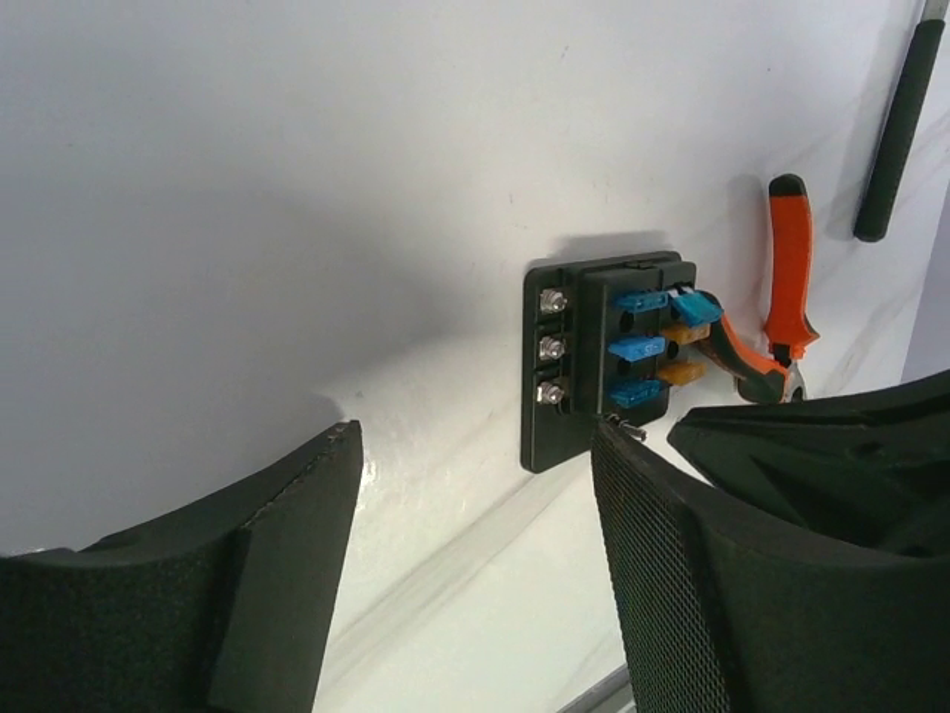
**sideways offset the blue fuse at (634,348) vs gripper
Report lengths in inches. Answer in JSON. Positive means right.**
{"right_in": 2.2}

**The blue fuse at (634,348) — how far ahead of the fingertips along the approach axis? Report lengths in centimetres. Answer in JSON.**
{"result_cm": 3.8}

